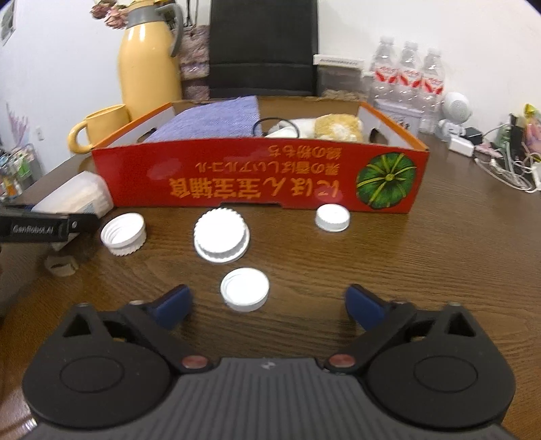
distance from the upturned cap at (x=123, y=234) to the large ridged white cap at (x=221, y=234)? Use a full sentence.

Between the upturned cap at (x=123, y=234) and the large ridged white cap at (x=221, y=234), the distance is 3.4 inches.

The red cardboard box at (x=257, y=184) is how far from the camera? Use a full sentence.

The depth of the red cardboard box at (x=257, y=184) is 8.5 inches.

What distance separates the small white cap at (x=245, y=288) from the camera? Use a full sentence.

The small white cap at (x=245, y=288) sits 6.0 inches from the camera.

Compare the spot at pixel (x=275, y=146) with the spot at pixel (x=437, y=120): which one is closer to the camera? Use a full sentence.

Measured from the camera, the closer of the spot at pixel (x=275, y=146) and the spot at pixel (x=437, y=120) is the spot at pixel (x=275, y=146).

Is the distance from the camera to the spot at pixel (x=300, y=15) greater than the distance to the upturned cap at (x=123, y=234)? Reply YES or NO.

YES.

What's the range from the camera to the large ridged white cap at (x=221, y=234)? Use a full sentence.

Relative to the camera, the large ridged white cap at (x=221, y=234) sits at a depth of 6.9 inches.

